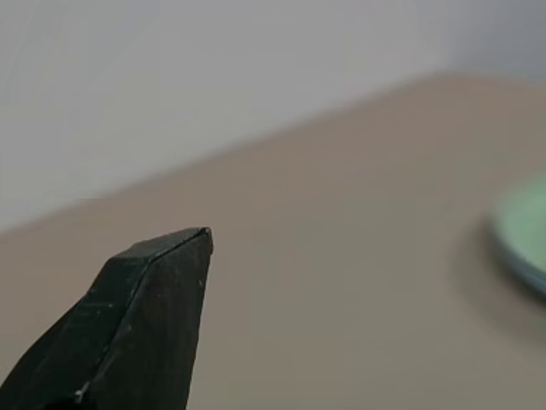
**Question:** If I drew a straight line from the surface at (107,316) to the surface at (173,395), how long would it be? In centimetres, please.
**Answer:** 2.0

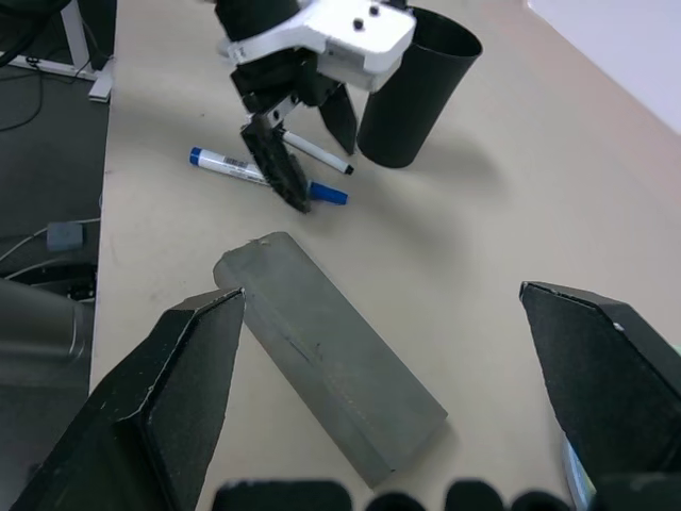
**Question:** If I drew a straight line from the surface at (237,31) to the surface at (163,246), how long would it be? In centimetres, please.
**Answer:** 13.8

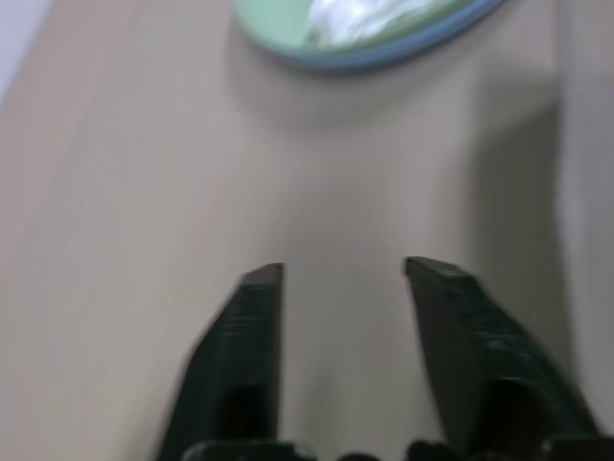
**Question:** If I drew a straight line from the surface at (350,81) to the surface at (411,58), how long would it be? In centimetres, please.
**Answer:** 3.0

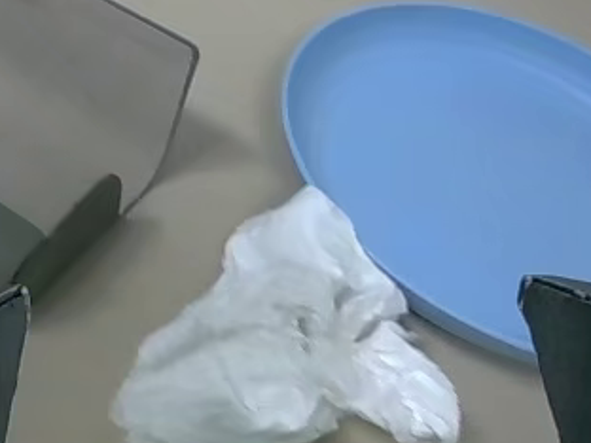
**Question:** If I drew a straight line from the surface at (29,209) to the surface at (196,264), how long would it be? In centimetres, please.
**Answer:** 5.4

